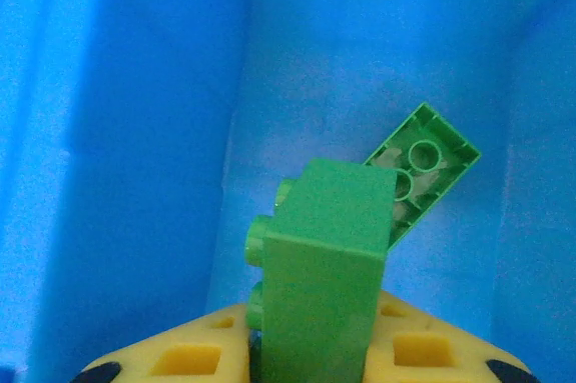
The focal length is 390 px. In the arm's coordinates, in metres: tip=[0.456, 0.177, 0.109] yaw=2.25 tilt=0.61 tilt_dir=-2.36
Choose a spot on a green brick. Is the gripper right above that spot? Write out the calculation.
Green brick: at (327, 271)
Spot straight below the gripper: (302, 319)
Offset right in the image ~ 0.006 m
Offset up in the image ~ 0.014 m
Image right, in the arm's axes = (cos(yaw), sin(yaw)) = (cos(2.25), sin(2.25)) = (-0.628, 0.778)
Image up, in the arm's axes = (-sin(yaw), cos(yaw)) = (-0.778, -0.628)
Move = offset right * image right + offset up * image up = 0.006 * (-0.628, 0.778) + 0.014 * (-0.778, -0.628) = (-0.015, -0.004) m
Goal = tip + move = (0.456, 0.177) + (-0.015, -0.004) = (0.441, 0.173) m
Length of the move = sqrt((-0.015)**2 + (-0.004)**2) = 0.016 m
Lined up (within 0.02 m)? 0.016 < 0.02, so yes
